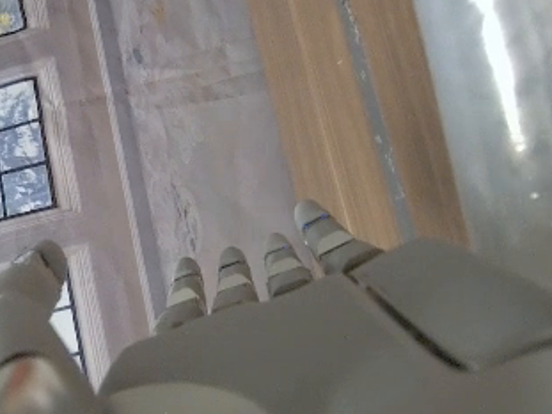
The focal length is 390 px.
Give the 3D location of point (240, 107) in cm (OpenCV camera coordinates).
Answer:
(-5.0, -11.8, 51.6)

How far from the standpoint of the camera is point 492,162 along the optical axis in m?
0.11

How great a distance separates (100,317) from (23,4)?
0.40 m

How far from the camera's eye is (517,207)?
0.11 meters

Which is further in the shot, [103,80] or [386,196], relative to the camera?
[103,80]

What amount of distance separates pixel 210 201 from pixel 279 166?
97 millimetres

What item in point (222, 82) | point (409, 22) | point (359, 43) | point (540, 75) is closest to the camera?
point (540, 75)

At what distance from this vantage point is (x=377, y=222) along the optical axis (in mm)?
300

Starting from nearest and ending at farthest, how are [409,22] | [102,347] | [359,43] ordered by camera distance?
[409,22] → [359,43] → [102,347]

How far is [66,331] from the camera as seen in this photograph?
447 mm

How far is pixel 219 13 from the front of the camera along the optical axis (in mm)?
521

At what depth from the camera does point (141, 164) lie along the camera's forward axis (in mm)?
480

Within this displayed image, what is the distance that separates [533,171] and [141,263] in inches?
17.08

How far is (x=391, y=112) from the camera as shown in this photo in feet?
0.80

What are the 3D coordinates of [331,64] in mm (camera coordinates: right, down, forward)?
(35, -95, 308)

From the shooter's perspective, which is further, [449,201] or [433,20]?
[449,201]

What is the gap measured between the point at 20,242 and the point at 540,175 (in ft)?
1.68

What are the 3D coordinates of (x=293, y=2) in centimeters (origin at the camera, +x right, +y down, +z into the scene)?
(1.1, -15.9, 35.1)

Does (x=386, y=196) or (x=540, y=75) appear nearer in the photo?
(x=540, y=75)

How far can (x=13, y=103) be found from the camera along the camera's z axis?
0.46 meters

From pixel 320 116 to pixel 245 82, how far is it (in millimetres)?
198

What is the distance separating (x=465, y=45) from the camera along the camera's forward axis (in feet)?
0.36

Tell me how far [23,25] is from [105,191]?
23.9cm
